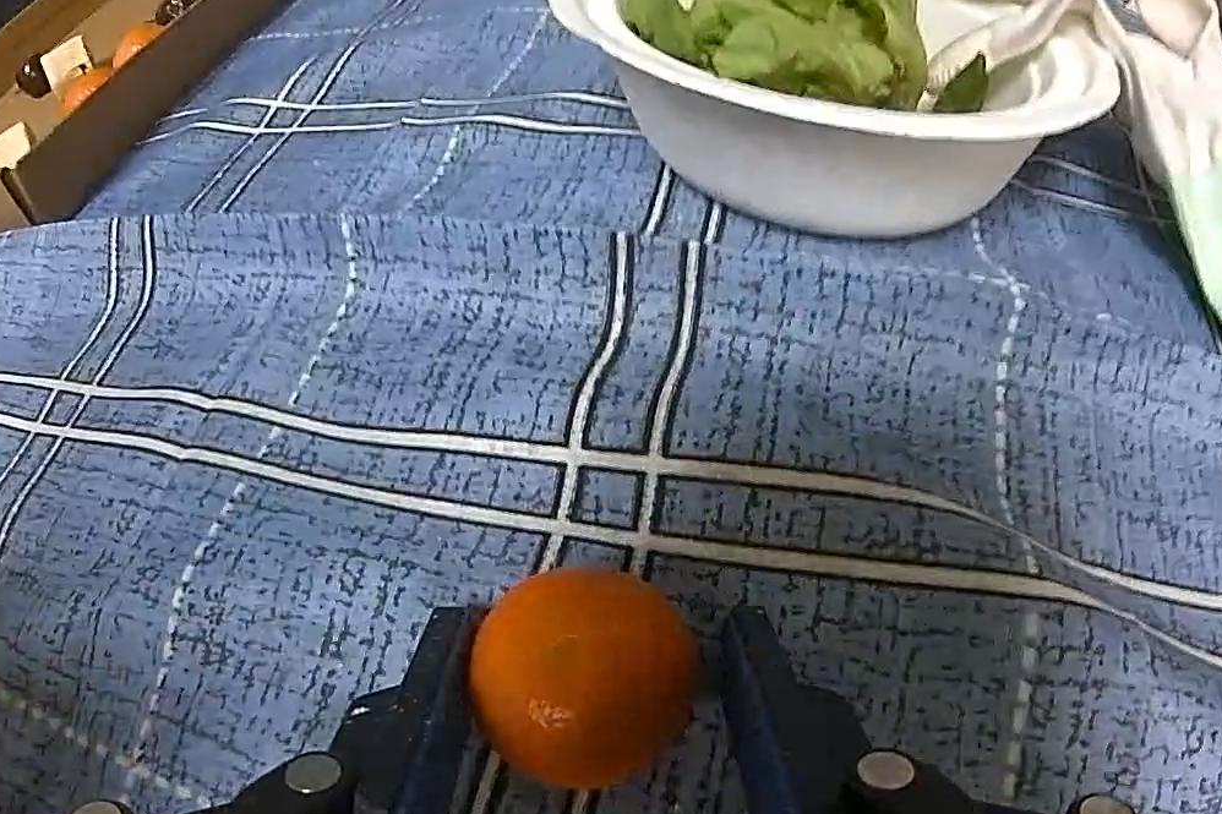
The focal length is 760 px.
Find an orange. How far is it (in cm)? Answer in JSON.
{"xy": [584, 659], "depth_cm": 9.7}
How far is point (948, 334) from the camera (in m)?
0.150
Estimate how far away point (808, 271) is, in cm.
15.6
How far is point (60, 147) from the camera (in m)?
0.211
